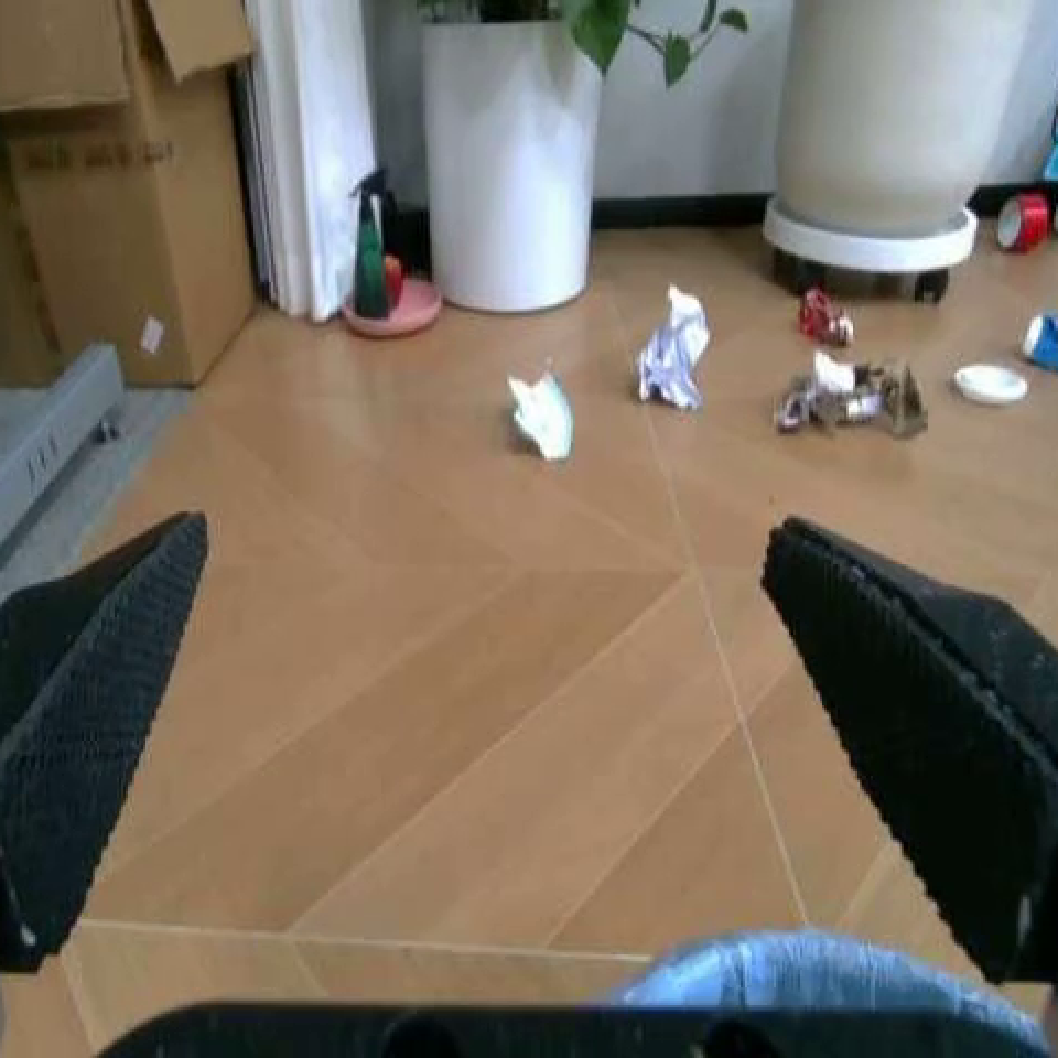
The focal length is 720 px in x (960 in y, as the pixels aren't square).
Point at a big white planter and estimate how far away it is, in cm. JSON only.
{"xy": [510, 89], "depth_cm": 127.2}
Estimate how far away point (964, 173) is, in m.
1.272
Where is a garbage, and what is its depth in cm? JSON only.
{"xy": [666, 362], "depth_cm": 112.7}
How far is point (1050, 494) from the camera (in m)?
0.892
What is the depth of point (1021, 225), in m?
1.535
